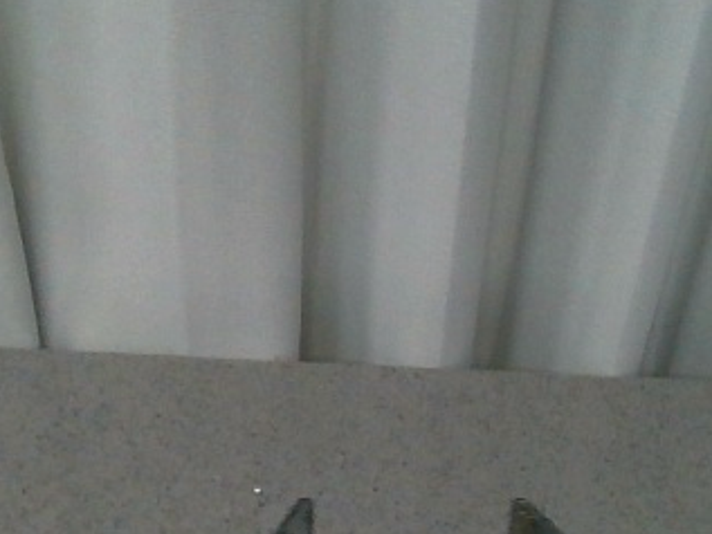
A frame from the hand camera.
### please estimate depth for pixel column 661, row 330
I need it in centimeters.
62.3

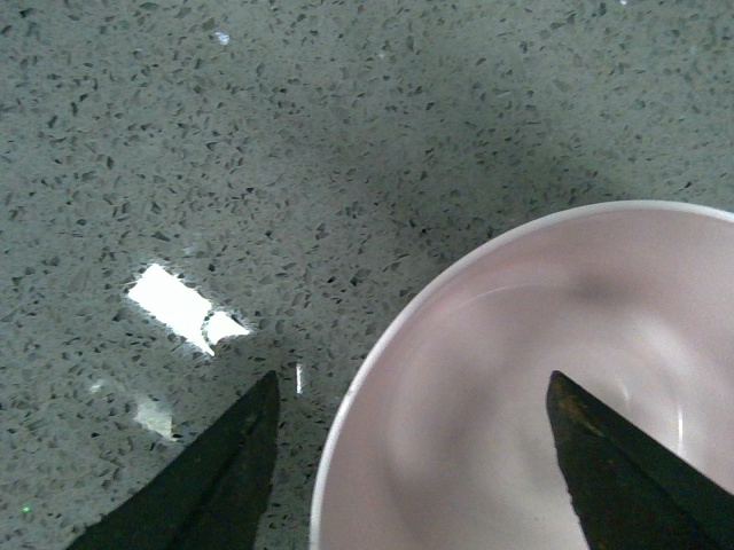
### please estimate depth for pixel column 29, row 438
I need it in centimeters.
11.5

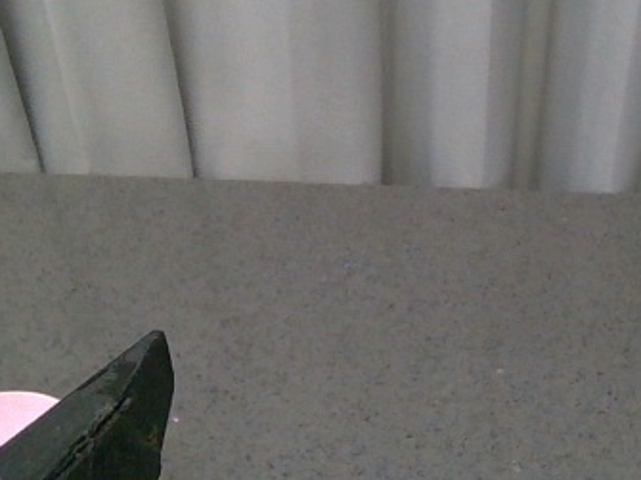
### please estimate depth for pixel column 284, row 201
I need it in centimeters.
68.0

